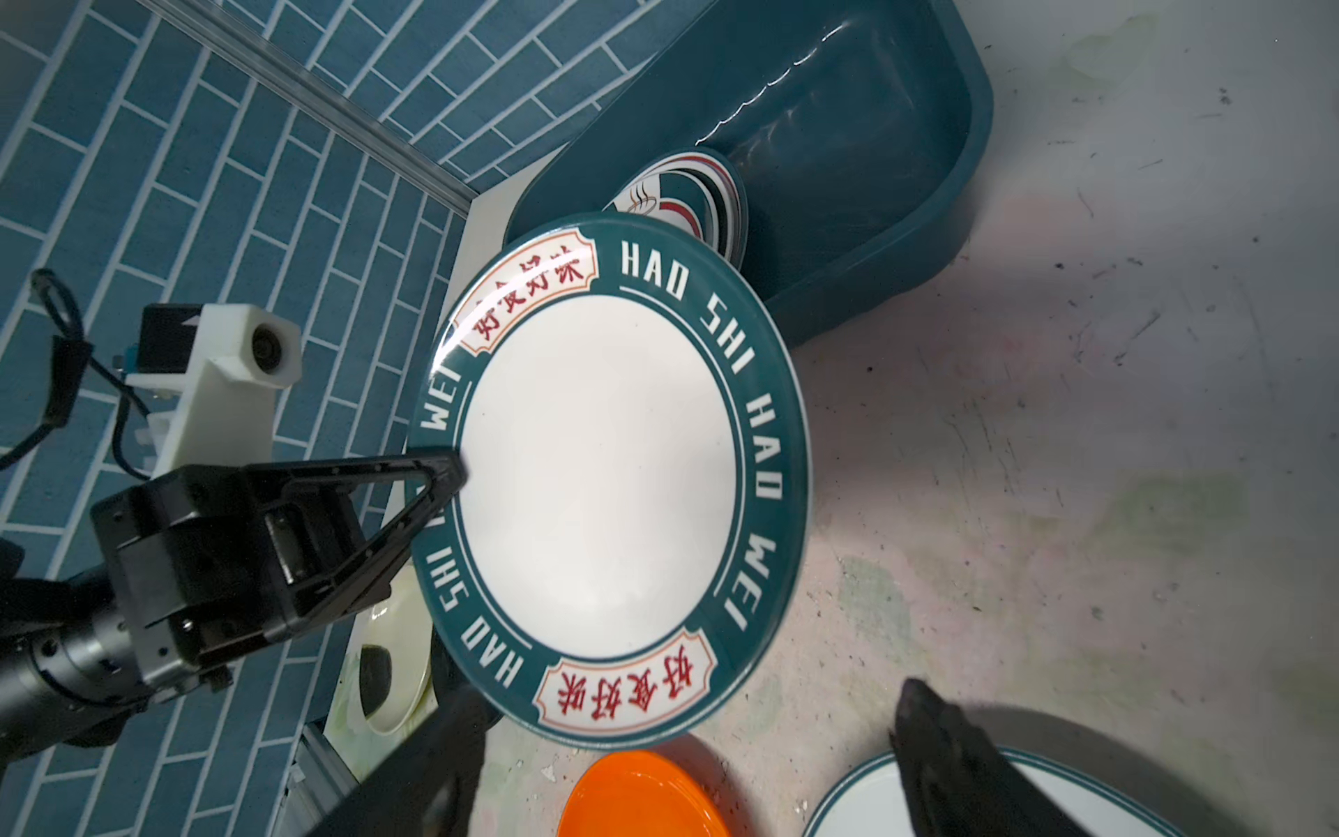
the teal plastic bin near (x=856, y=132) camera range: 31.4 centimeters
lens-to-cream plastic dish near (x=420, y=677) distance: 46.7 centimeters
